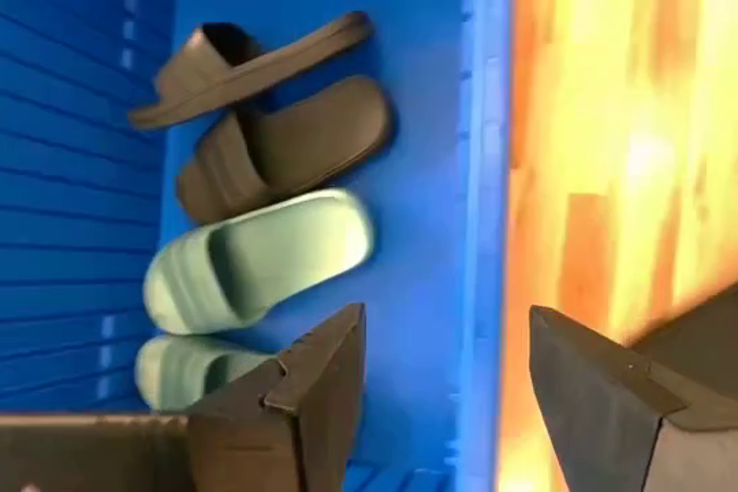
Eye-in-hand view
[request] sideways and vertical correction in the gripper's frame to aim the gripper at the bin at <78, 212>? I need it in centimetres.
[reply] 32.1 to the left; 5.0 down
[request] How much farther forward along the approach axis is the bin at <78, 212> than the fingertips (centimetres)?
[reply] 29.4
